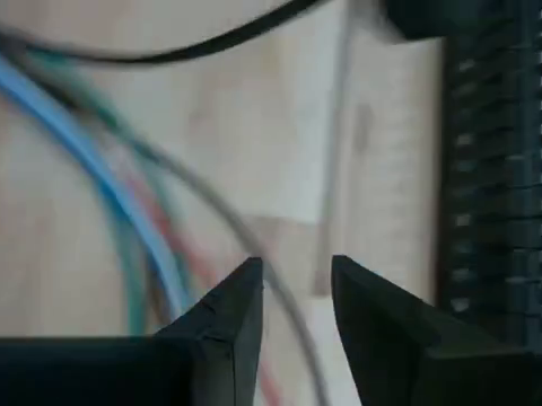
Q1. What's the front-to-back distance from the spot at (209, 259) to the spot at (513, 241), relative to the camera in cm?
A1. 2.9 cm more distance.

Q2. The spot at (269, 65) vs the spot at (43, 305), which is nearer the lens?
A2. The spot at (43, 305), by the look of it.

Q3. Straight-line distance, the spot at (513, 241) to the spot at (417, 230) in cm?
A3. About 4.3 cm.

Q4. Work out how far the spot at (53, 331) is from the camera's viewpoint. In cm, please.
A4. 11.0 cm from the camera.

